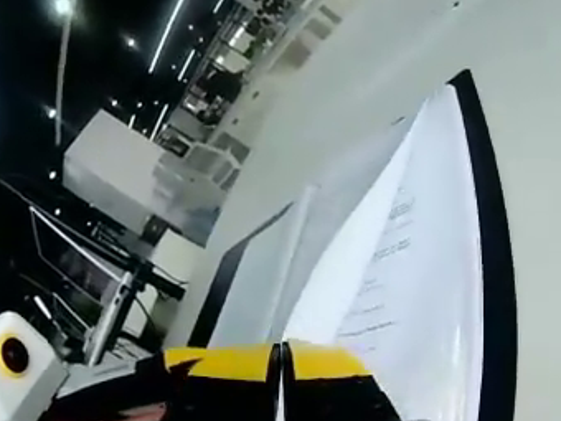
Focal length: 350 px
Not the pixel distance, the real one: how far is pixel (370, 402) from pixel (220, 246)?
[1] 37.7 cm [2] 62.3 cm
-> [2] 62.3 cm
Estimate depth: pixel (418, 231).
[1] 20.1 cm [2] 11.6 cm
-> [1] 20.1 cm
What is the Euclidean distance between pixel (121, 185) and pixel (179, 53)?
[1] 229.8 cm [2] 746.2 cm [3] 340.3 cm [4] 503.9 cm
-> [1] 229.8 cm
